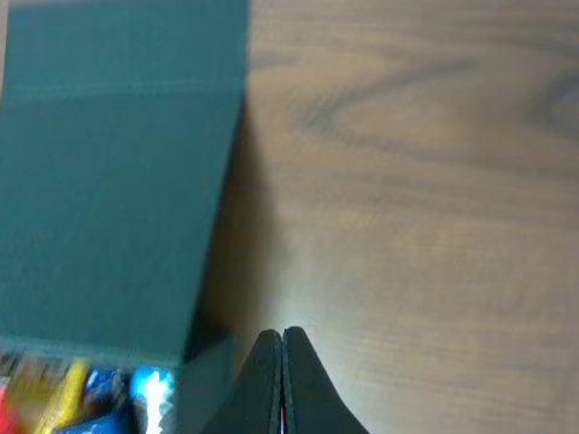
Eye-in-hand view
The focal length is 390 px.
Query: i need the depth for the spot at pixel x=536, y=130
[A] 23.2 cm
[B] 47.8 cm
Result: A
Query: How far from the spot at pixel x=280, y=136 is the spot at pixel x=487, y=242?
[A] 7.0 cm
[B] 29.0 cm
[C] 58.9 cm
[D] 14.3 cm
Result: D
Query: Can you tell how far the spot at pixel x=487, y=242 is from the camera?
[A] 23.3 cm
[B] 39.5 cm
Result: A
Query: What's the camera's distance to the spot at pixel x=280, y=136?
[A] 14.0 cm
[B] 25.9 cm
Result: B
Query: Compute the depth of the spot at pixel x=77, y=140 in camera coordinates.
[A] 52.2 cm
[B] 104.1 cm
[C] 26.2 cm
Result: C
